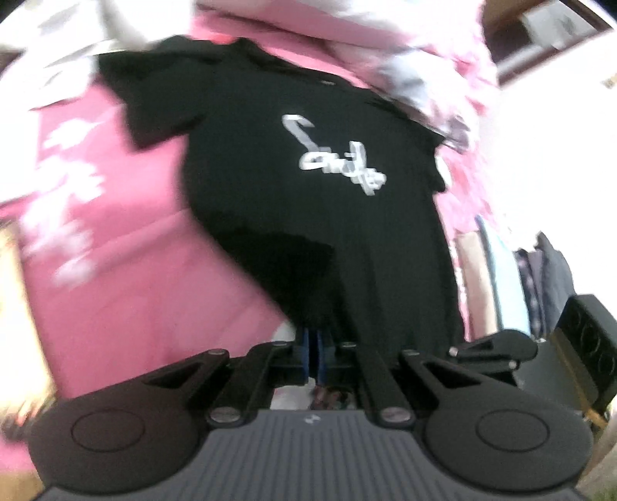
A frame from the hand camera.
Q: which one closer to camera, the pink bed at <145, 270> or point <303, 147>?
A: Should be the pink bed at <145, 270>.
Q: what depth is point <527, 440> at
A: That's 4.1 cm.
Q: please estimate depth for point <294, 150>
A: Estimated at 31.7 cm.
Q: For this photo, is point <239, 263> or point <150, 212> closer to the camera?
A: Closer: point <150, 212>
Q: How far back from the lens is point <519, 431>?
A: Approximately 4.4 cm.
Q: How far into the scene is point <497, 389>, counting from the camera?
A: The depth is 6.1 cm.
